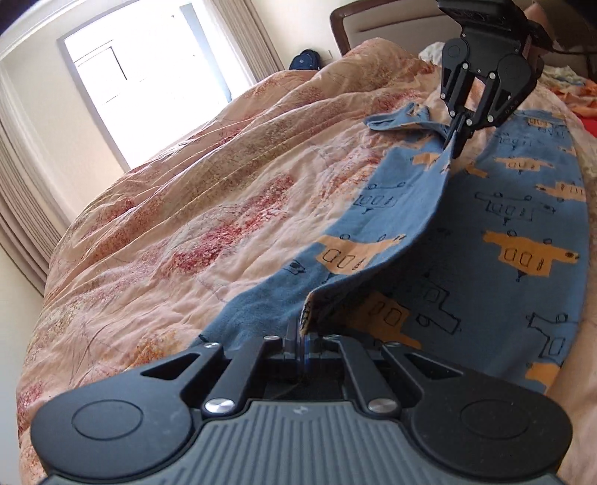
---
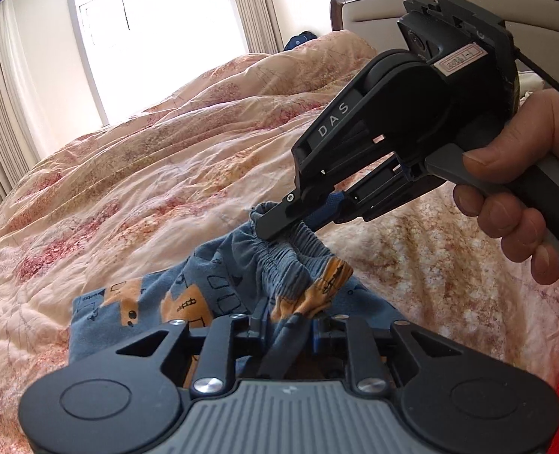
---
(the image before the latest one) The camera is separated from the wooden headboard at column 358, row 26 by 138.0 cm.
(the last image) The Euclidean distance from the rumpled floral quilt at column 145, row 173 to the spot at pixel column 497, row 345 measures 58.1 cm.
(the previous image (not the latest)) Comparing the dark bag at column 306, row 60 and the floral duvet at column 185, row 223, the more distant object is the dark bag.
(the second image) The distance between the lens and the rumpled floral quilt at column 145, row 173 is 50.0 cm.
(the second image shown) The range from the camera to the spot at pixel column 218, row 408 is 5.1 cm.
